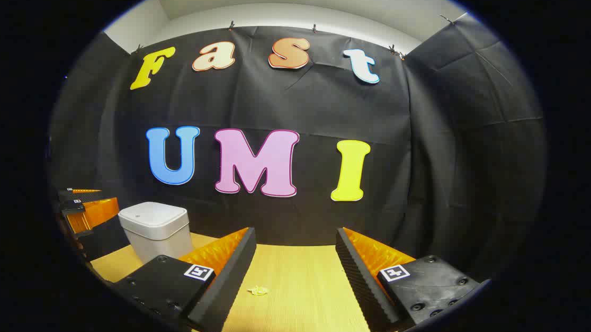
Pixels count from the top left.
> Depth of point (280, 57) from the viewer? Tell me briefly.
In this image, the depth of point (280, 57) is roughly 72.0 centimeters.
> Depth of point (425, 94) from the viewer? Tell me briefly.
In this image, the depth of point (425, 94) is roughly 68.6 centimeters.
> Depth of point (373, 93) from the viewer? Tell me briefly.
In this image, the depth of point (373, 93) is roughly 76.6 centimeters.
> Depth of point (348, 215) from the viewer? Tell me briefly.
In this image, the depth of point (348, 215) is roughly 78.0 centimeters.
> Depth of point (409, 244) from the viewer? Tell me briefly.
In this image, the depth of point (409, 244) is roughly 68.7 centimeters.
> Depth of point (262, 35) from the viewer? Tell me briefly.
In this image, the depth of point (262, 35) is roughly 69.8 centimeters.
